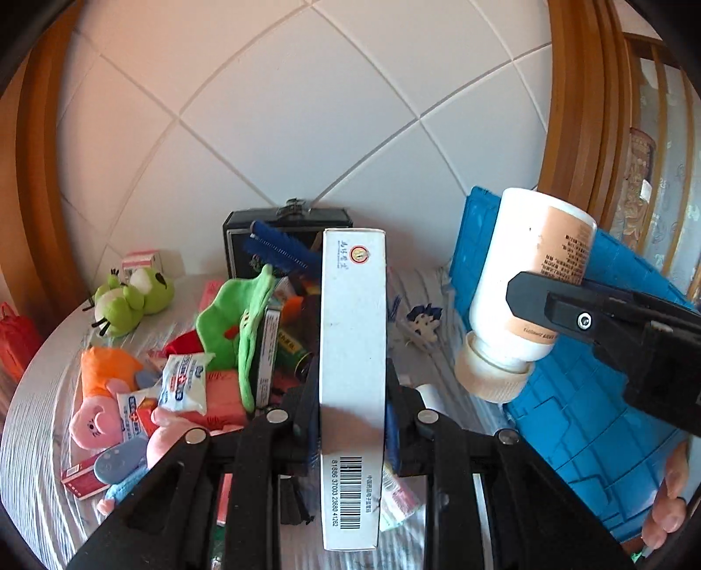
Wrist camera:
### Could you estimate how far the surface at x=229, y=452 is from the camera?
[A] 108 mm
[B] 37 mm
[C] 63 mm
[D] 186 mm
C

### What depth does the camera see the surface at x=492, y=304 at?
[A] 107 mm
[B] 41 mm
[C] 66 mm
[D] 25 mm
A

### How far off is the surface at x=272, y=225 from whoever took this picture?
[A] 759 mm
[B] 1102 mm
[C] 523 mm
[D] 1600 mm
C

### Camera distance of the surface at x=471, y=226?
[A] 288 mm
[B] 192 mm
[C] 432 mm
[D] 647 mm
C

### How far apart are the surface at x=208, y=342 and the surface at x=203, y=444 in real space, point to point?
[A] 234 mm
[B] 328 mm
B

